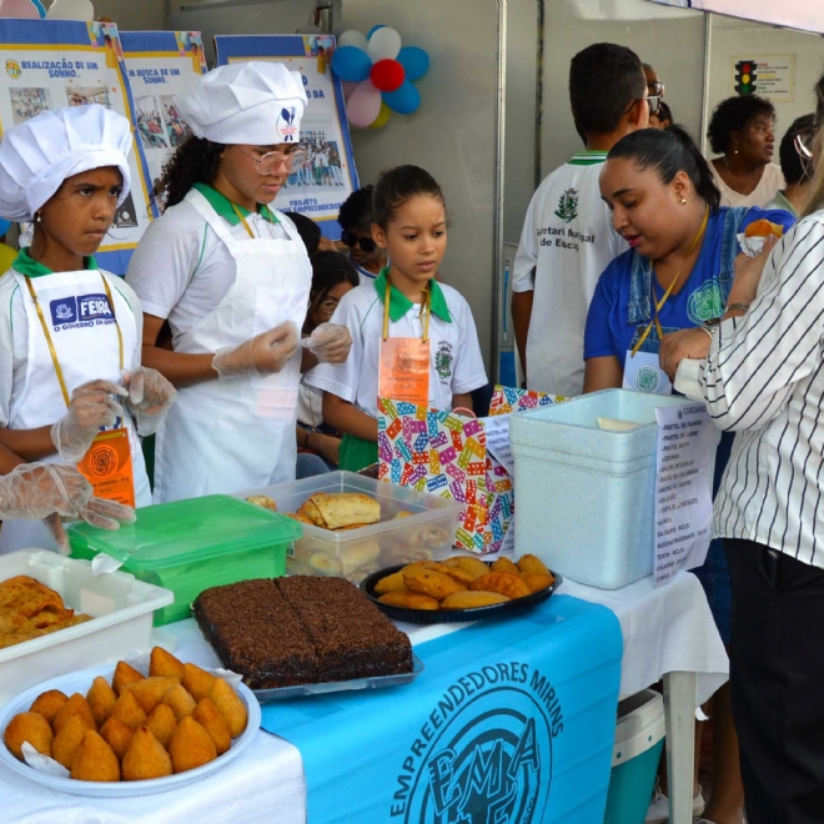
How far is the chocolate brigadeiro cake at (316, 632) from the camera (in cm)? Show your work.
Endpoints: (211, 646), (396, 626)
True size ≈ 27.6 cm
Apparent size = √((396 − 211)² + (646 − 626)²) = 186 px
Focal length ≈ 1140 px
Distance = focal length × true size ÷ apparent size = 1140 × 27.6 ÷ 186 = 169.2 cm
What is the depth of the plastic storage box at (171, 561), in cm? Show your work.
Endpoints: (76, 558), (274, 513)
True size ≈ 34.5 cm
Apparent size = √((274 − 76)² + (558 − 513)²) = 203 px
Distance = focal length × true size ÷ apparent size = 1140 × 34.5 ÷ 203 = 193.7 cm
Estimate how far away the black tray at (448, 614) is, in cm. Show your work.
Endpoints: (360, 587), (551, 595)
True size ≈ 32.0 cm
Apparent size = √((551 − 360)² + (595 − 587)²) = 191 px
Distance = focal length × true size ÷ apparent size = 1140 × 32.0 ÷ 191 = 191.0 cm
